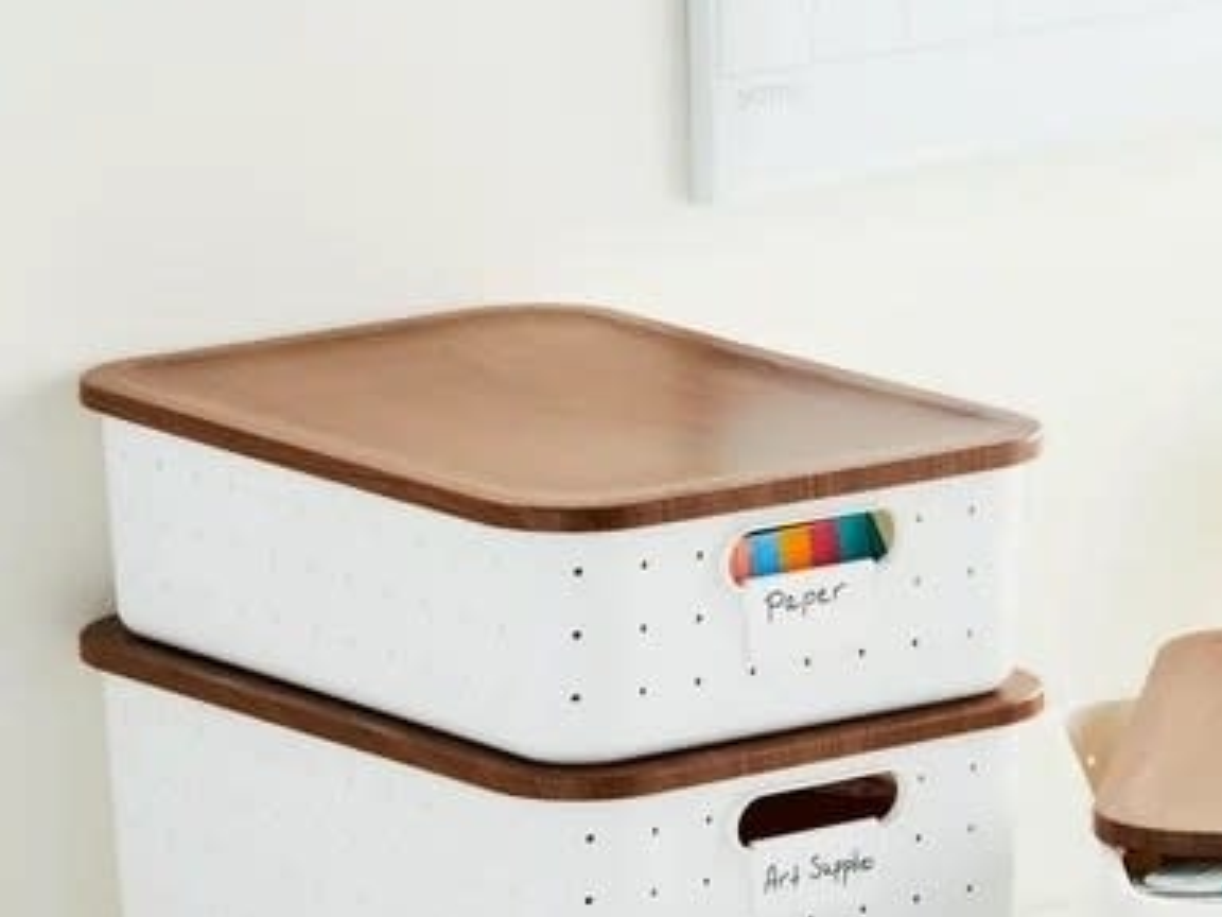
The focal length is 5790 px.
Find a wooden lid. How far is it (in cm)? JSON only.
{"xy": [539, 772], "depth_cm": 228.6}
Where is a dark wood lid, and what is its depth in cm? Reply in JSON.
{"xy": [558, 412], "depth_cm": 239.9}
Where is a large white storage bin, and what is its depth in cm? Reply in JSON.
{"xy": [561, 526], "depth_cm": 224.6}
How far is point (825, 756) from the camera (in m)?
2.343
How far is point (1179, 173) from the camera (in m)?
2.758
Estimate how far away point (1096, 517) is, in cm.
277.1
